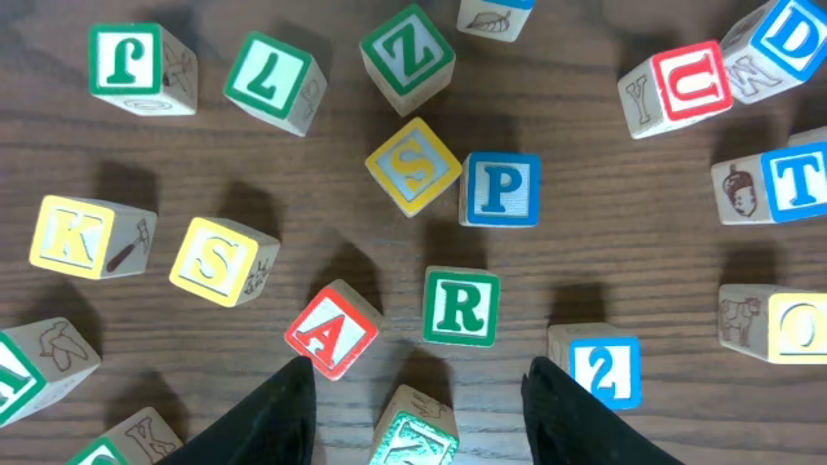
- How far must I push the gripper forward so the fingertips line up with the pale block located at <142, 62>? Answer in a sentence.
- It's 0.116m.
- Move the end effector until it points at the yellow block located at <415, 167> — how far in each direction, sideways and vertical? Answer in a sentence.
- The offset is 0.000m to the right and 0.020m up.
- The pale block located at <142, 62> is the target. How far do I shift sideways and vertically to align? Tell me briefly.
- 0.113m to the left and 0.060m up, roughly.
- Euclidean distance, fingertips → the cube located at <93, 233>? Answer in a sentence.
- The fingertips are 0.157m from the cube located at <93, 233>.
- Please estimate how far the yellow block located at <415, 167> lies ahead of the gripper tips along its pointing axis. Tell me briefly.
- 0.097m more.
